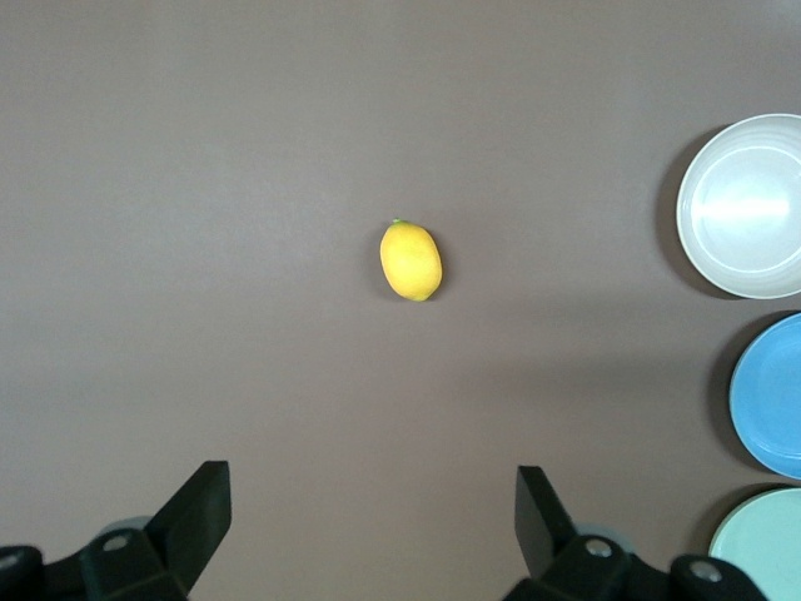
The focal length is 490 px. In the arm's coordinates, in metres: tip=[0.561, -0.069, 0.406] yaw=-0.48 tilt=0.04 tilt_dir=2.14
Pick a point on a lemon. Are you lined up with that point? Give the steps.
Lemon: pixel (409, 256)
Where the gripper would land: (408, 334)
Gap right in the image ≈ 0.005 m
Gap up in the image ≈ 0.090 m
Image right, in the arm's axes = (cos(yaw), sin(yaw)) = (cos(-0.48), sin(-0.48)) = (0.887, -0.462)
Image up, in the arm's axes = (-sin(yaw), cos(yaw)) = (0.462, 0.887)
Move = gap right × image right + gap up × image up = 0.005 × (0.887, -0.462) + 0.090 × (0.462, 0.887) = (0.046, 0.078) m
New position = tip + move = (0.561, -0.069) + (0.046, 0.078) = (0.607, 0.009) m
Length of the move = √(0.046² + 0.078²) = 0.091 m
Lined up (within 0.02 m)? 0.091 ≥ 0.02, so no
